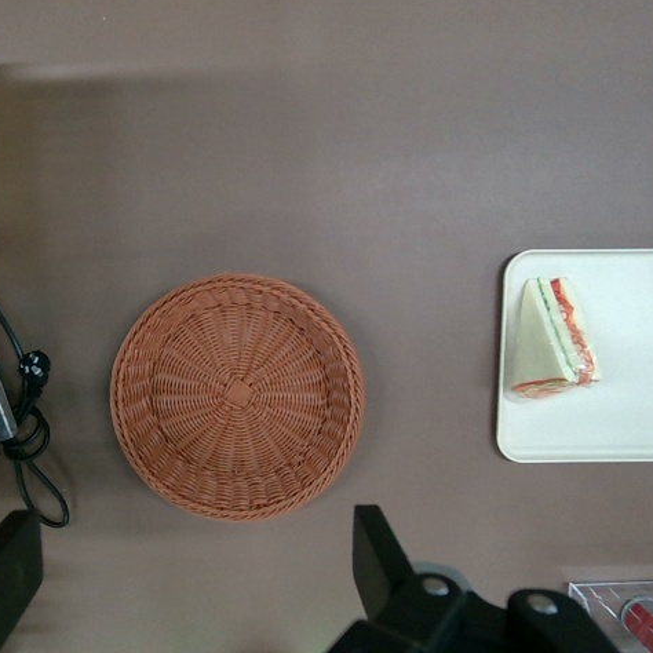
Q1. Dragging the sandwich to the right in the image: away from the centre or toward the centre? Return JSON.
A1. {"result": "away from the centre"}

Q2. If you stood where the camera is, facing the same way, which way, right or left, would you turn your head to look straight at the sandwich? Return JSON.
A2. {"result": "right"}

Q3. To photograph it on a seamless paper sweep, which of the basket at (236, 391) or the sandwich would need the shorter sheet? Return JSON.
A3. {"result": "the sandwich"}

